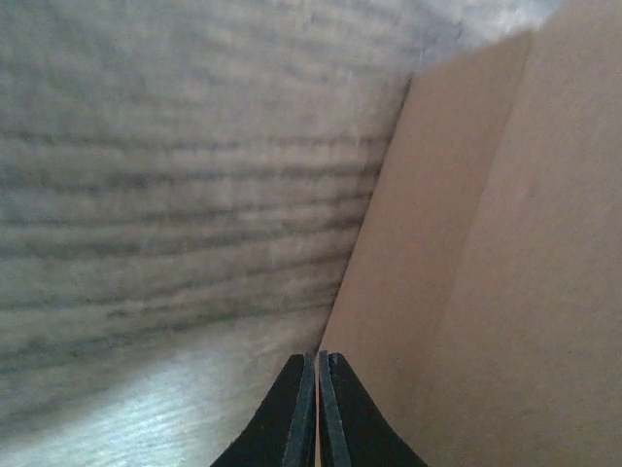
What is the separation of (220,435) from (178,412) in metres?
0.018

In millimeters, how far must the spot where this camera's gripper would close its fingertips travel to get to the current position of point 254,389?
40

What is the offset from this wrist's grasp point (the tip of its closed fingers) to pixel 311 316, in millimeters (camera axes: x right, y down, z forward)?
(-2, -7, 38)

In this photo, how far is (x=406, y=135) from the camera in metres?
0.128

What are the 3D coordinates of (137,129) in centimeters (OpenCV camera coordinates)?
(-4.5, -2.7, 9.6)

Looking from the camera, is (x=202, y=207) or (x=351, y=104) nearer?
(x=202, y=207)

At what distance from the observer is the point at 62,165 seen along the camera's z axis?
0.089 m

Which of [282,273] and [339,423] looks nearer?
[339,423]

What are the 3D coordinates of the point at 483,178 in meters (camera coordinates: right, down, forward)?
(0.040, -0.014, 0.091)

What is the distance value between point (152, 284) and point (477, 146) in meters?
0.093

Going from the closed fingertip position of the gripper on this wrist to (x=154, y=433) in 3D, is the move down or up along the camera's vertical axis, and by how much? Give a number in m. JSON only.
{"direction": "down", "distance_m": 0.023}

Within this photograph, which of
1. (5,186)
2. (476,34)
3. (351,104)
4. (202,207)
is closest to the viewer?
(5,186)

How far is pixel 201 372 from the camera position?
4.52 inches

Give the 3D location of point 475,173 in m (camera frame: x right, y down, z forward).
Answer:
(0.039, -0.015, 0.093)

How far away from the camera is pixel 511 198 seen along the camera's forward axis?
0.271ft

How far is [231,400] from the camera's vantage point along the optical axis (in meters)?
0.122

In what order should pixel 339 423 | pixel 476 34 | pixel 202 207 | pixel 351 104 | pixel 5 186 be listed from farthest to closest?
pixel 476 34, pixel 351 104, pixel 202 207, pixel 5 186, pixel 339 423

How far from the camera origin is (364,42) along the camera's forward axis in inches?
5.00

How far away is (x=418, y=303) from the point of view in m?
0.098

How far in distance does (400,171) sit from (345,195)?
0.067ft

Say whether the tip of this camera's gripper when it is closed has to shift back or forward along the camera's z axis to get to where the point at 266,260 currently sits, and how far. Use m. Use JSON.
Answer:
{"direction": "forward", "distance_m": 0.025}

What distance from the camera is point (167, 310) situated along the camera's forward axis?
107mm

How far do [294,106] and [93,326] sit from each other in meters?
0.084

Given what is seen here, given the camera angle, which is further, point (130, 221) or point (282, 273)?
point (282, 273)

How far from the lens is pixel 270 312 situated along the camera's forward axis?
124 mm

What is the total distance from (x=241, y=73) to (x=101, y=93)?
0.037 meters

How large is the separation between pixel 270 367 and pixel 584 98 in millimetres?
112
